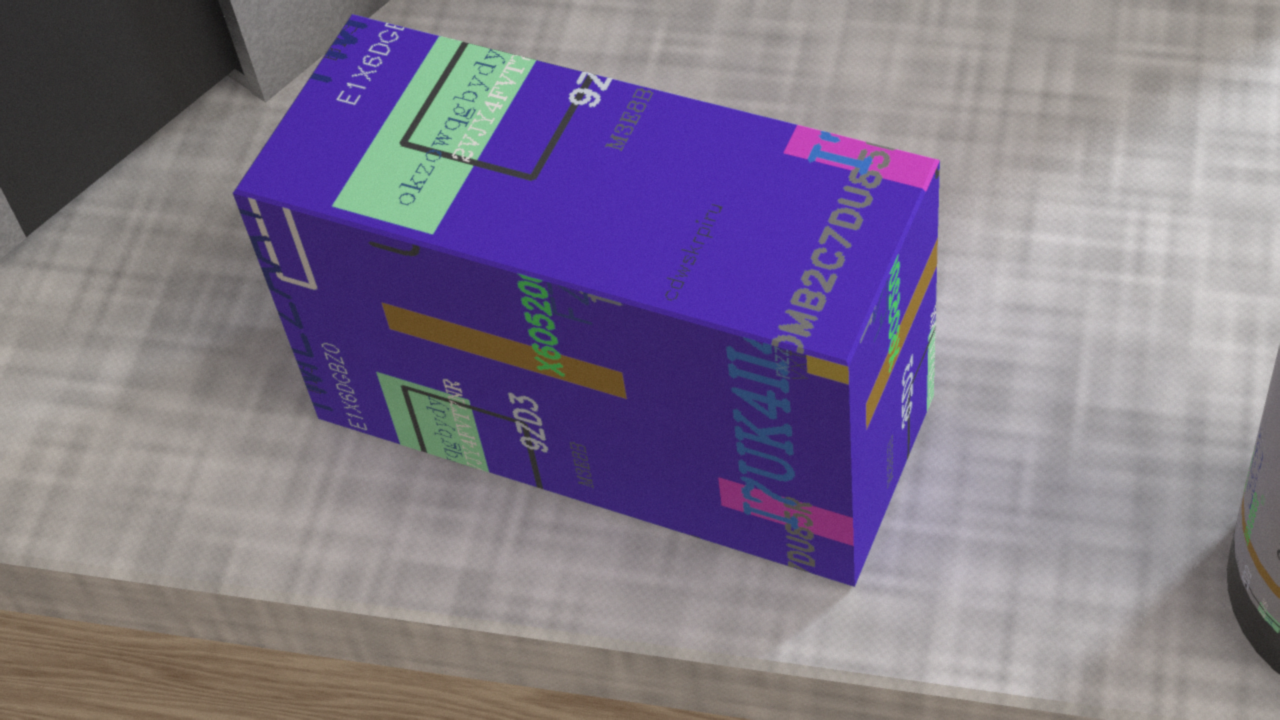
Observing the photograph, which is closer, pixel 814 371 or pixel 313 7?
pixel 814 371

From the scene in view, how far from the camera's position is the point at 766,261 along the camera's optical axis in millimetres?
450

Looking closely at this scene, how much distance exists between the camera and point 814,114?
0.594 meters

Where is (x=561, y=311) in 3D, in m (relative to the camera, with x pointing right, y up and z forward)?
(-0.017, 0.010, 0.461)

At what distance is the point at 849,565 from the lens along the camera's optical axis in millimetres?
498

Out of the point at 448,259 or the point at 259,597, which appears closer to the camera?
the point at 448,259

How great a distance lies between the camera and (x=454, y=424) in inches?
20.51

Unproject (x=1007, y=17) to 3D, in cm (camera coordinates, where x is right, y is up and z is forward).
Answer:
(10.3, 9.6, 60.8)

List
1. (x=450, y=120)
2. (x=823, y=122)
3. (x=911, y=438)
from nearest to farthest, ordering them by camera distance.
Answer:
1. (x=450, y=120)
2. (x=911, y=438)
3. (x=823, y=122)

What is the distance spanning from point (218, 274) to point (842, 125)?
17.3cm

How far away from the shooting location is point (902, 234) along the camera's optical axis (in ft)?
1.481

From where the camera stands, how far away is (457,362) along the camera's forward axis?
49.6 cm

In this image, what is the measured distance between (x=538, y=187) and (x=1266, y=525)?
6.71 inches

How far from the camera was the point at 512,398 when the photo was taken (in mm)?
499

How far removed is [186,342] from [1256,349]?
0.273m

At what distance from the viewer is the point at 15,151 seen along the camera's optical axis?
1.860ft

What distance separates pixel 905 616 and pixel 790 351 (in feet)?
0.304

